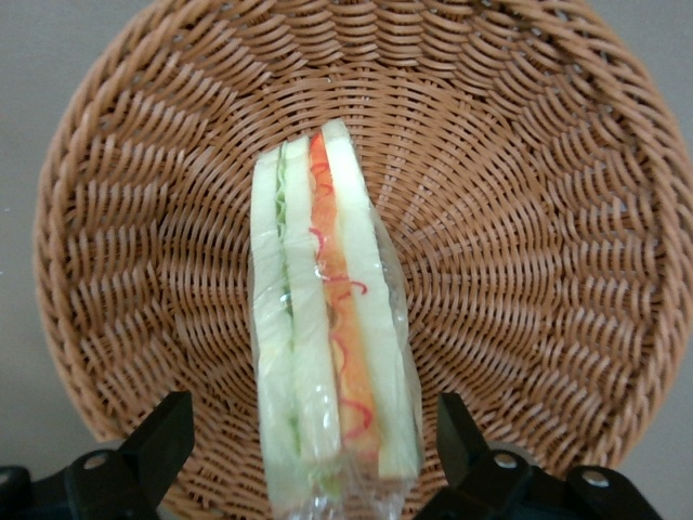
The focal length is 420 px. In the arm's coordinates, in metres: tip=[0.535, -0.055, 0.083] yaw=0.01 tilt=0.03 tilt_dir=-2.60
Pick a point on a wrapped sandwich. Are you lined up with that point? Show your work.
Wrapped sandwich: at (326, 359)
Spot straight below the gripper: (318, 400)
Gap right in the picture ≈ 0.006 m
Gap up in the picture ≈ 0.030 m
Picture right, in the arm's axes = (cos(yaw), sin(yaw)) = (cos(0.01), sin(0.01)) = (1.000, 0.010)
Picture up, in the arm's axes = (-sin(yaw), cos(yaw)) = (-0.010, 1.000)
Move = gap right × picture right + gap up × picture up = 0.006 × (1.000, 0.010) + 0.030 × (-0.010, 1.000) = (0.006, 0.030) m
Target = tip + move = (0.535, -0.055) + (0.006, 0.030) = (0.541, -0.025) m
Length of the move = √(0.006² + 0.030²) = 0.031 m
Lined up (within 0.02 m)? 0.031 ≥ 0.02, so no
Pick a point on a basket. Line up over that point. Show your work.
Basket: at (563, 217)
Spot straight below the gripper: (318, 400)
Gap right in the picture ≈ 0.121 m
Gap up in the picture ≈ 0.066 m
Picture right, in the arm's axes = (cos(yaw), sin(yaw)) = (cos(0.01), sin(0.01)) = (1.000, 0.010)
Picture up, in the arm's axes = (-sin(yaw), cos(yaw)) = (-0.010, 1.000)
Move = gap right × picture right + gap up × picture up = 0.121 × (1.000, 0.010) + 0.066 × (-0.010, 1.000) = (0.120, 0.067) m
Target = tip + move = (0.535, -0.055) + (0.120, 0.067) = (0.655, 0.012) m
Length of the move = √(0.120² + 0.067²) = 0.137 m
Lined up before the move (within 0.02 m)? 0.137 ≥ 0.02, so no
